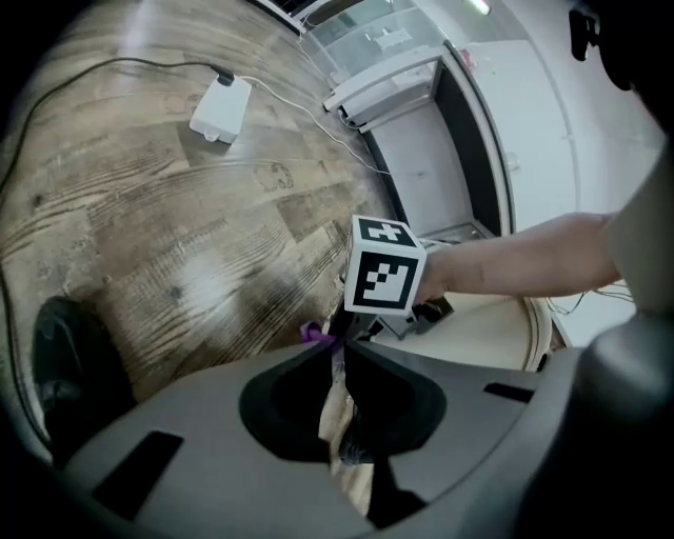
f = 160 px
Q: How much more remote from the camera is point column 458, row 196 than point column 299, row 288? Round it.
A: 35 in
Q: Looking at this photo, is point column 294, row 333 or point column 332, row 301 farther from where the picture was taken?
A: point column 332, row 301
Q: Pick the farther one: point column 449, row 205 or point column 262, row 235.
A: point column 449, row 205
